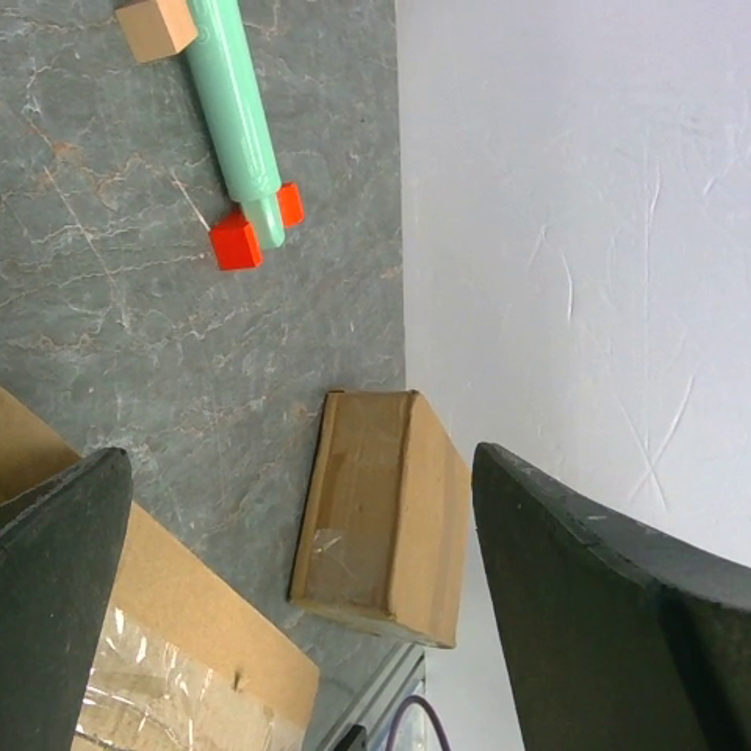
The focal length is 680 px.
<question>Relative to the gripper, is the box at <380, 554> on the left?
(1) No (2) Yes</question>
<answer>(1)</answer>
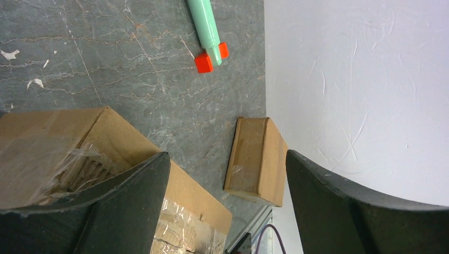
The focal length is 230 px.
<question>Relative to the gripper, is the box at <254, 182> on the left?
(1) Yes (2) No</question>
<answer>(2)</answer>
